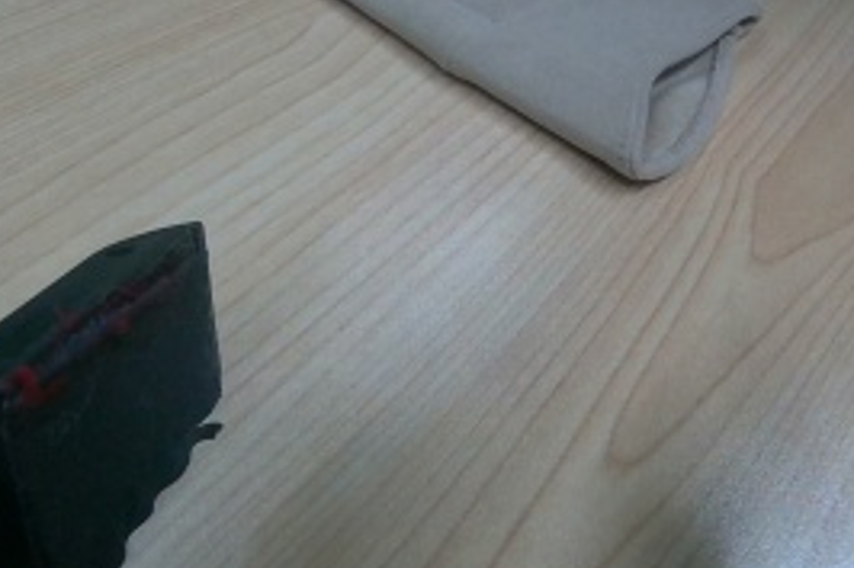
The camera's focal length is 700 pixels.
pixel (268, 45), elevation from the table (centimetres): 0.0
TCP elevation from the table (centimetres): 2.3
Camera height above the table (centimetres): 11.4
